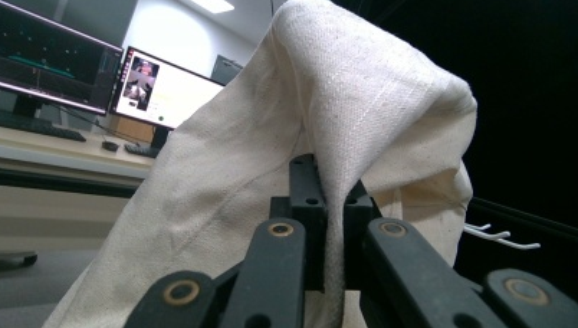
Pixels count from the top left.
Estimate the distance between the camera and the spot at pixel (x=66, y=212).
1.21 m
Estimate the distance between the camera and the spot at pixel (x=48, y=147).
1.12 m
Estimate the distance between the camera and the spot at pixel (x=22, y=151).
1.02 m
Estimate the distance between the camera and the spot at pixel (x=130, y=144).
1.61 m
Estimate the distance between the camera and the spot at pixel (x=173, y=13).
3.49 m
